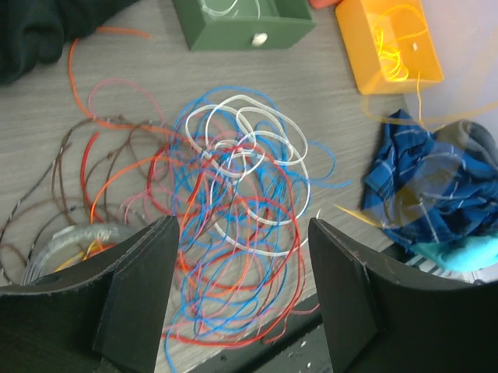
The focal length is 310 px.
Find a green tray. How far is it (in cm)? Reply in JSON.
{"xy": [284, 19], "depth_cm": 39.9}
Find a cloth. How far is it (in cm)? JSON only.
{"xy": [429, 193], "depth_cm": 50.4}
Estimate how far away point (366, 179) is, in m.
0.52
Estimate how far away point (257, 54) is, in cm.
45.5
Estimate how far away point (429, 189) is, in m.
0.51
